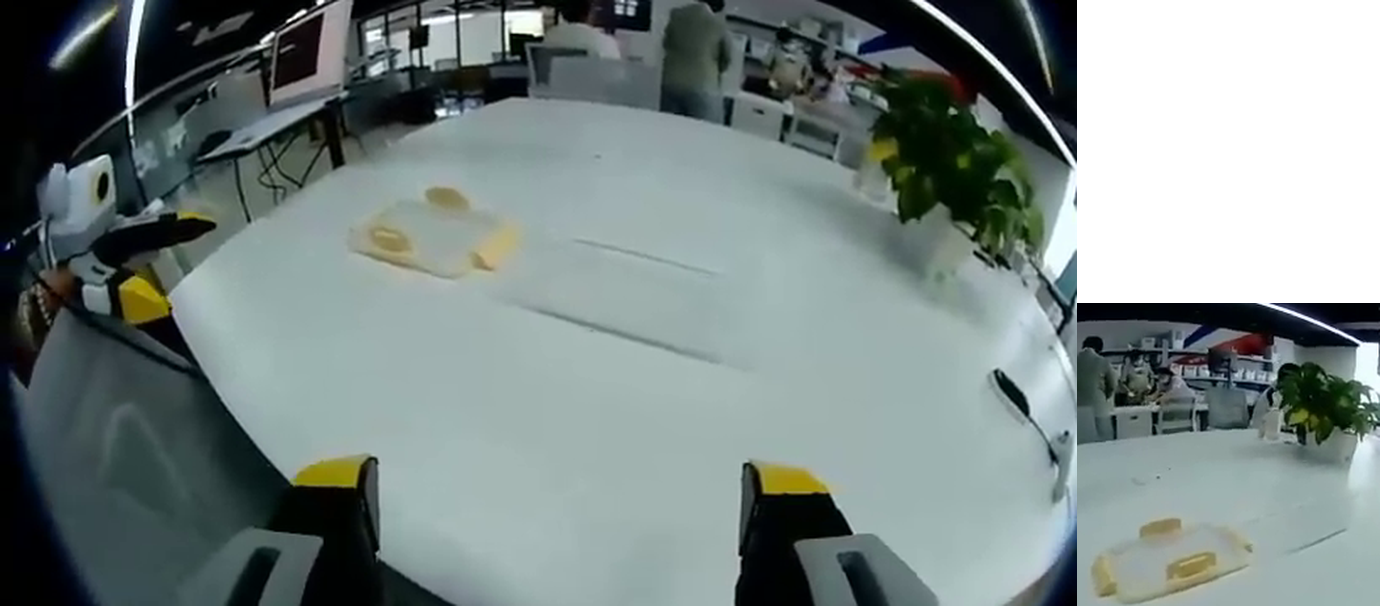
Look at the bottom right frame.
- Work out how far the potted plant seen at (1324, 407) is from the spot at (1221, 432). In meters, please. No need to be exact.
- 0.65 meters
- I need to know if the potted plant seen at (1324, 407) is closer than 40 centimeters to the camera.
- No
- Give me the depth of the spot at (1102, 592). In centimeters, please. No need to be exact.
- 26 centimeters
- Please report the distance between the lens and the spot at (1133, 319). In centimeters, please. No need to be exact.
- 508 centimeters
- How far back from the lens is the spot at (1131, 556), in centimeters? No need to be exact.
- 32 centimeters
